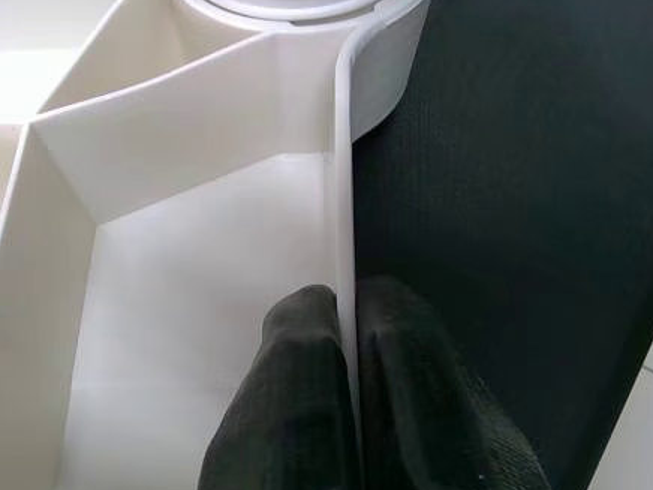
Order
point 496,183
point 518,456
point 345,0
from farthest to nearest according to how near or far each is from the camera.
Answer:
point 496,183 → point 345,0 → point 518,456

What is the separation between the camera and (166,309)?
13.7cm

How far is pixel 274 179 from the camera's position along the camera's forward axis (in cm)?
15.4

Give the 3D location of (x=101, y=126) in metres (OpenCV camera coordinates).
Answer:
(-0.047, -0.025, 0.126)

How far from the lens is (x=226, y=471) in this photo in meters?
0.060

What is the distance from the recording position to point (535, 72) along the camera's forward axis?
0.584 ft

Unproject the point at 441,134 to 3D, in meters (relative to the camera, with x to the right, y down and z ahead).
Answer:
(0.030, -0.029, 0.166)

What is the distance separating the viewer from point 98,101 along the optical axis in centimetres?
12.2

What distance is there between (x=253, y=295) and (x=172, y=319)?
19 millimetres

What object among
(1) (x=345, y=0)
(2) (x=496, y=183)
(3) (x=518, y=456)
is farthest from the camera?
(2) (x=496, y=183)

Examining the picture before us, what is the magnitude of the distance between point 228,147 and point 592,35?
0.115 meters

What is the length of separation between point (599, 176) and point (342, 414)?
0.124 m

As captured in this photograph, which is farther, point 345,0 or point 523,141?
point 523,141

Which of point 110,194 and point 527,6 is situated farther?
point 527,6

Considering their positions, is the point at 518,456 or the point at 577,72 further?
the point at 577,72

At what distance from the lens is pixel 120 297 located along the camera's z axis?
0.456 ft

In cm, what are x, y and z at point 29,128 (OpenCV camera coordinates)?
(-6.0, -2.3, 12.0)

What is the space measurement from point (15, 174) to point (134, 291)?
0.038 meters

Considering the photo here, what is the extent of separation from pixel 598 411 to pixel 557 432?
0.42 inches

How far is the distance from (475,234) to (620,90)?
65mm

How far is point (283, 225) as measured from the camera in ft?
0.485

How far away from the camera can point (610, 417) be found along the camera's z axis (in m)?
0.130

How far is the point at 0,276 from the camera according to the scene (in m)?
0.107
